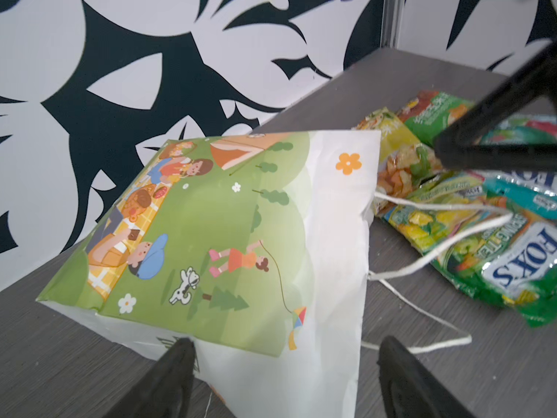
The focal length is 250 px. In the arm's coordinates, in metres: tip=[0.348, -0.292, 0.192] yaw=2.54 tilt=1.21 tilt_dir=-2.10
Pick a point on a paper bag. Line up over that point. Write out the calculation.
Paper bag: at (220, 237)
Where the gripper would land: (312, 398)
Offset right in the picture ≈ -0.064 m
Offset up in the picture ≈ 0.104 m
Picture right, in the arm's axes = (cos(yaw), sin(yaw)) = (cos(2.54), sin(2.54)) = (-0.824, 0.566)
Picture up, in the arm's axes = (-sin(yaw), cos(yaw)) = (-0.566, -0.824)
Move = offset right × picture right + offset up × picture up = -0.064 × (-0.824, 0.566) + 0.104 × (-0.566, -0.824) = (-0.006, -0.122) m
Target = tip + move = (0.348, -0.292) + (-0.006, -0.122) = (0.342, -0.414) m
Distance to move = √((-0.006)² + (-0.122)²) = 0.122 m
Already lined up (within 0.02 m)? 0.122 ≥ 0.02, so no
